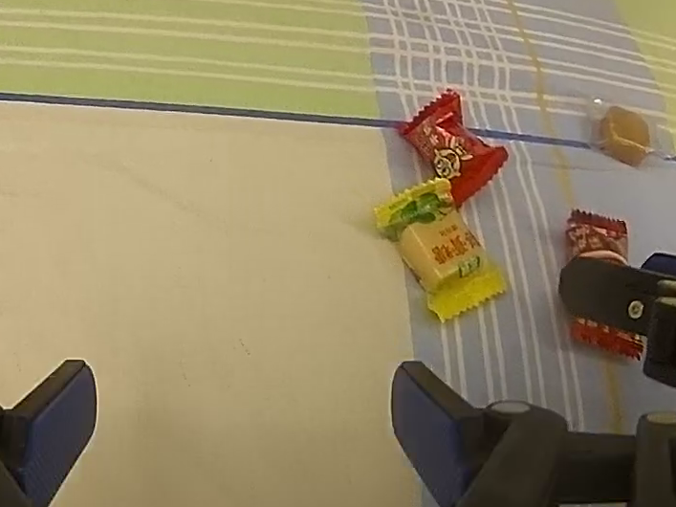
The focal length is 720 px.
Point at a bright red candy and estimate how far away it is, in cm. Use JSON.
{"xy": [436, 132], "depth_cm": 24.4}
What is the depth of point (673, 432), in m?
0.082
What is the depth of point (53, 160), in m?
0.231
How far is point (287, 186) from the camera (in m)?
0.240
